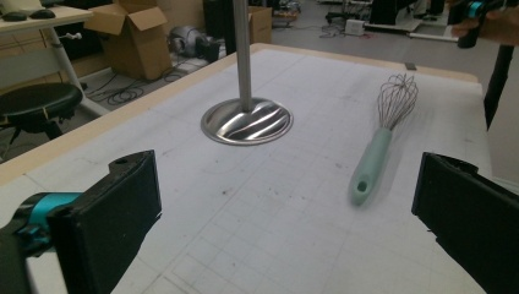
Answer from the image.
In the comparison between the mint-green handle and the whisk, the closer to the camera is the mint-green handle.
